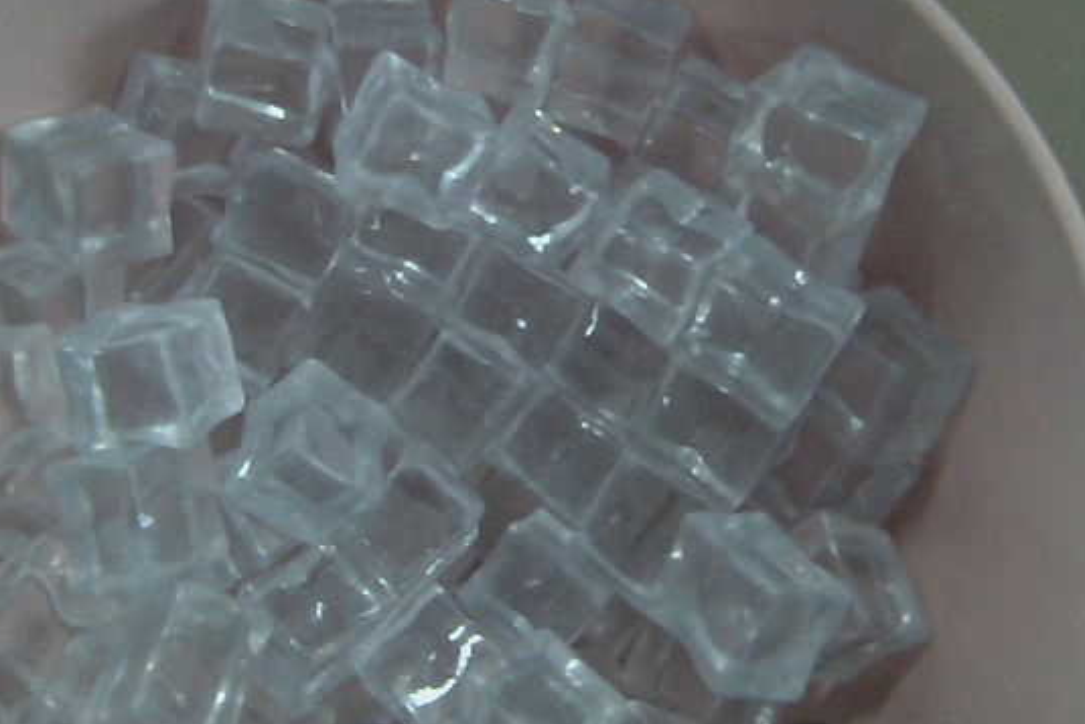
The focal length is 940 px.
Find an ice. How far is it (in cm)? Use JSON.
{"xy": [86, 177], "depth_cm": 15.8}
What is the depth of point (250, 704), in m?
0.164
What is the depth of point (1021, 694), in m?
0.141
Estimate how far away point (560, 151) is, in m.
0.181
